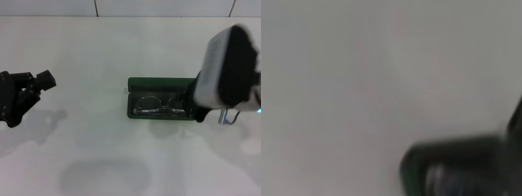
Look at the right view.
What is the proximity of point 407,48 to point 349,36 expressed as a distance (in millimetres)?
37

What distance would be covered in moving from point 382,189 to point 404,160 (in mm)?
19

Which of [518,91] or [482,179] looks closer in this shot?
[482,179]

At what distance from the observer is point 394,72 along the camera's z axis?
32.8cm

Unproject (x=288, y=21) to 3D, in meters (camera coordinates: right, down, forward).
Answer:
(-0.061, -0.045, 0.323)

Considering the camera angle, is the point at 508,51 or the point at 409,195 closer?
the point at 409,195

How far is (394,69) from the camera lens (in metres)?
0.33

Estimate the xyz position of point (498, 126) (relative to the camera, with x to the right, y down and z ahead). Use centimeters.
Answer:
(6.5, 1.8, 33.2)

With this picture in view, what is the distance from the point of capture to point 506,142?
305 mm

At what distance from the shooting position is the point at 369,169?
0.29 meters

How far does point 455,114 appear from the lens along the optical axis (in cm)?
32.7

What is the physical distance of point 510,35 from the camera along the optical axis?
1.234 feet

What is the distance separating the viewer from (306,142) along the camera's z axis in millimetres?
288

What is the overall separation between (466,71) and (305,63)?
0.10 m

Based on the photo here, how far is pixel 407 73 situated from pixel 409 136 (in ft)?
0.14

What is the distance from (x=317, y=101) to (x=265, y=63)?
35 millimetres

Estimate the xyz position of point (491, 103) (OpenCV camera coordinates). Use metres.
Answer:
(0.062, 0.003, 0.339)

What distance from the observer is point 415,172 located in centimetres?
28.3

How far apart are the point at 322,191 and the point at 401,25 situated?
0.406 feet

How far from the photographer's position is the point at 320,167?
28.4 cm
